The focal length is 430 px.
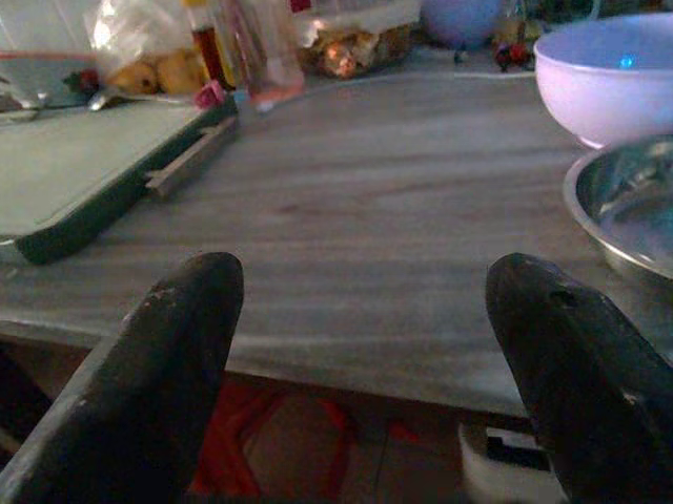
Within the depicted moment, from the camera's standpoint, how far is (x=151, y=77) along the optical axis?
1.662 feet

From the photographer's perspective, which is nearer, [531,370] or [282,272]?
[531,370]

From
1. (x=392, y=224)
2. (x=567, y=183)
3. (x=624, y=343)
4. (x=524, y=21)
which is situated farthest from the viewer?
(x=524, y=21)

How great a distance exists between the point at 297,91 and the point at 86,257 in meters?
0.31

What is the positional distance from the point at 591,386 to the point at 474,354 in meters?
0.11

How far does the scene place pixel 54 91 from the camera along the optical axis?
51.9cm

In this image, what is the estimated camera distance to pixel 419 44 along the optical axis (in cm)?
54.4

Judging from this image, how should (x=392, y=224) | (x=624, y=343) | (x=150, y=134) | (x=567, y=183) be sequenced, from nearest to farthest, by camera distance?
(x=624, y=343)
(x=567, y=183)
(x=392, y=224)
(x=150, y=134)

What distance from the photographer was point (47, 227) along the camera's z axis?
0.878 feet

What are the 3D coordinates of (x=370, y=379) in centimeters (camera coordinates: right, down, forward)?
(1.2, 4.9, 16.8)

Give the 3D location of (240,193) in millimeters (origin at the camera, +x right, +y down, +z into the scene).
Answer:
(-71, -43, 309)

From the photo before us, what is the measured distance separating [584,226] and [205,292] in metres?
0.16

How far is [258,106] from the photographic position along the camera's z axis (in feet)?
1.53

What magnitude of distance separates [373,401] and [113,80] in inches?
20.42

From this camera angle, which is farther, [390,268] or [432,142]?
[432,142]

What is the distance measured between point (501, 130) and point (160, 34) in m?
0.40

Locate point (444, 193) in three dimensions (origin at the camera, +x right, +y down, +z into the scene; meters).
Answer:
(0.065, -0.037, 0.264)

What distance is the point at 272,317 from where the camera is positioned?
0.20 m

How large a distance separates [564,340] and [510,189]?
20.7 cm

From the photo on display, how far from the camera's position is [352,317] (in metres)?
0.19

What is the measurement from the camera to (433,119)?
0.37 m

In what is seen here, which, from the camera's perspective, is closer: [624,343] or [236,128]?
[624,343]

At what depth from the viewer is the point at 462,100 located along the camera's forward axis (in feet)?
1.30
